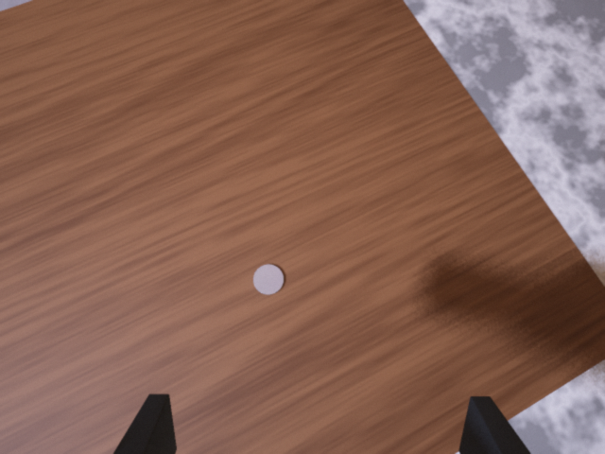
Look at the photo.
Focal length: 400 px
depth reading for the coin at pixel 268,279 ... 25.3 centimeters.
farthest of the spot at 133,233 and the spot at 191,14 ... The spot at 191,14.
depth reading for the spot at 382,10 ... 31.7 centimeters.
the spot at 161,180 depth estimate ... 27.1 centimeters.
